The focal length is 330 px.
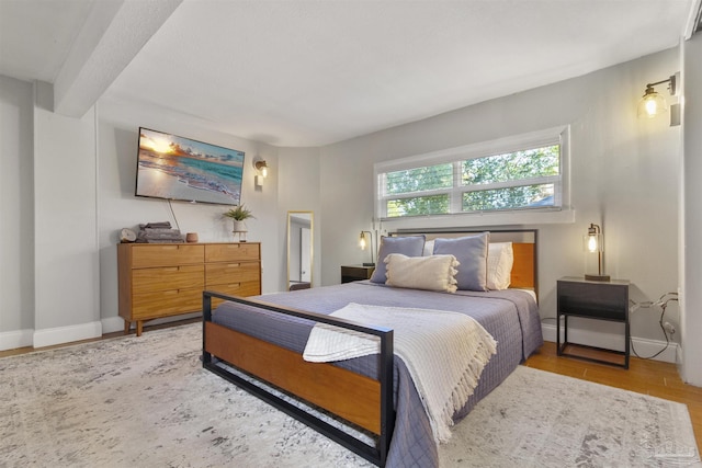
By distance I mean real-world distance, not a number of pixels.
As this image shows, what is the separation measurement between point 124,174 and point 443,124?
3.81 meters

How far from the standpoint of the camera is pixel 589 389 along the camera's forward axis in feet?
7.05

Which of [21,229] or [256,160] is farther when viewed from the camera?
[256,160]

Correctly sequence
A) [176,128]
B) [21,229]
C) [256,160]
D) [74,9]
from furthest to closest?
1. [256,160]
2. [176,128]
3. [21,229]
4. [74,9]

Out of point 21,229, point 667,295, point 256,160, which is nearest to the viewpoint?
point 667,295

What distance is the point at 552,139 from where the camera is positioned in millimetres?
3207

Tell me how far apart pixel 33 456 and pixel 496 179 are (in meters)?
4.02

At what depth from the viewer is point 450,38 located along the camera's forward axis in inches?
97.9

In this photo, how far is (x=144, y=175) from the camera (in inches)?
147

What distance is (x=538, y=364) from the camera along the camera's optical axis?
2623 millimetres

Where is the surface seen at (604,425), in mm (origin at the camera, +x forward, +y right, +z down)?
(1723, 1340, 1013)

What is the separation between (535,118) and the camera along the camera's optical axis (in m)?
3.29

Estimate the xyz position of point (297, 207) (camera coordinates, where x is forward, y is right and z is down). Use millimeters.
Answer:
(5383, -877, -434)

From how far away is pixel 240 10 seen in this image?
85.7 inches

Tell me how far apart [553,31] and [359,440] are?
3.01 m

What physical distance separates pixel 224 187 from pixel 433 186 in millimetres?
2794

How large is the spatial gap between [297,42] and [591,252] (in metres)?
3.11

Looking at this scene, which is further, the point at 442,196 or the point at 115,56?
the point at 442,196

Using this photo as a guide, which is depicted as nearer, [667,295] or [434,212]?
[667,295]

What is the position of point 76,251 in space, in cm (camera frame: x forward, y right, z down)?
(330, -278, 18)

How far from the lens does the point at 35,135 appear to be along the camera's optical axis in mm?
3102

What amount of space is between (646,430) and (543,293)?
64.0 inches

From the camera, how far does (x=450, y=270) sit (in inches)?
113
